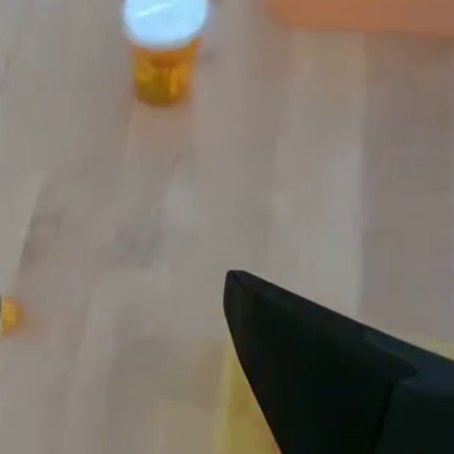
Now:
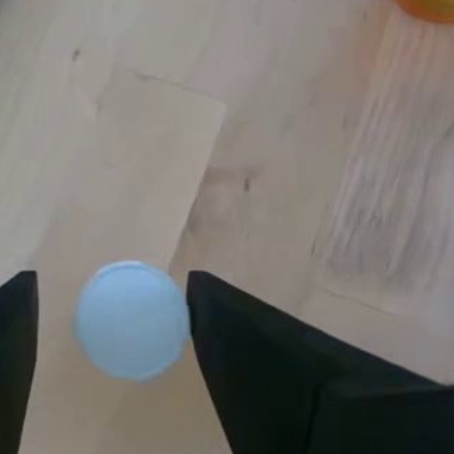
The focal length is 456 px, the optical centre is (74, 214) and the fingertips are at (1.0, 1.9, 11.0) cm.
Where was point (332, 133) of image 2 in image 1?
[105, 183]
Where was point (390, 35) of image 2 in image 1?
[135, 118]
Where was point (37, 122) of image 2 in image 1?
out of view
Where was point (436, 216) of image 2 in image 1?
[164, 221]
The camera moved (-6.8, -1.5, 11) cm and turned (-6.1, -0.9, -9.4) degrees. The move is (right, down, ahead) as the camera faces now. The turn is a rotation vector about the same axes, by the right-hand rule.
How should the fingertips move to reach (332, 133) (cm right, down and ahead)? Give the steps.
In image 1: (105, 183)
Lens distortion: small
Without the rotation = (105, 183) rotated by (6.1, 0.9, 9.4) degrees = (121, 140)
Shift in x = 121 - 332 = -211 px
Pixels from centre = 121 - 74 = 47 px
Depth = (focal length * move right - pixels from centre * move ahead) / shift = (456 * (-6.8) - 47 * 11) / (-211) = (-3100.8 - 517) / (-211) = -3617.8 / (-211) = 17.1 cm
Right of the camera: about 9.8 cm
Down from the camera: about -3.1 cm
From the fingertips = (right, down, depth) - fingertips = (9.8, -3.1, 17.1) - (1.0, 1.9, 11.0) = (8.8, -5.0, 6.1) cm
Would closing now pinch that exact spot? no
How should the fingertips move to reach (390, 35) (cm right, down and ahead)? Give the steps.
In image 1: (135, 118)
Lens distortion: small
Without the rotation = (135, 118) rotated by (6.1, 0.9, 9.4) degrees = (163, 78)
Shift in x = 163 - 390 = -227 px
Pixels from centre = 163 - 74 = 89 px
Depth = (focal length * move right - pixels from centre * move ahead) / shift = (456 * (-6.8) - 89 * 11) / (-227) = (-3100.8 - 979) / (-227) = -4079.8 / (-227) = 18.0 cm
Right of the camera: about 12.7 cm
Down from the camera: about -7.2 cm
From the fingertips = (right, down, depth) - fingertips = (12.7, -7.2, 18.0) - (1.0, 1.9, 11.0) = (11.7, -9.1, 7.0) cm
Would closing now pinch that exact spot? no
